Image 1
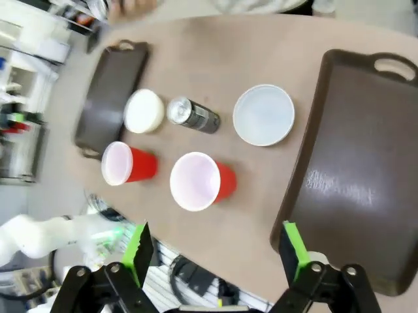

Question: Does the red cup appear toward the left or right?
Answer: left

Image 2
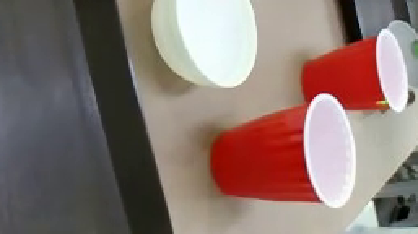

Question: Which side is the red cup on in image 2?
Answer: right

